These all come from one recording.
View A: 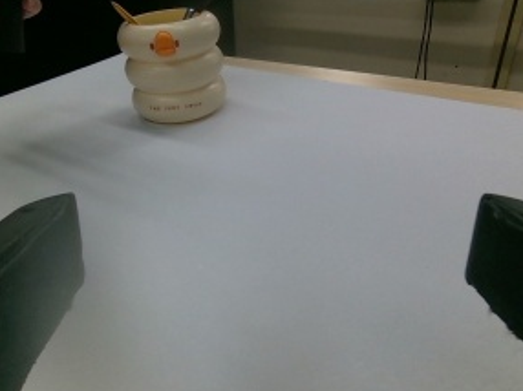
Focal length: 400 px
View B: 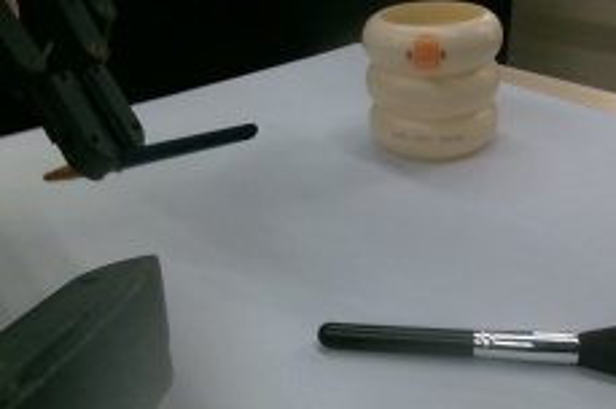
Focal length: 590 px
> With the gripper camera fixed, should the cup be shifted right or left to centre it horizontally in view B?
left
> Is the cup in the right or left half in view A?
left
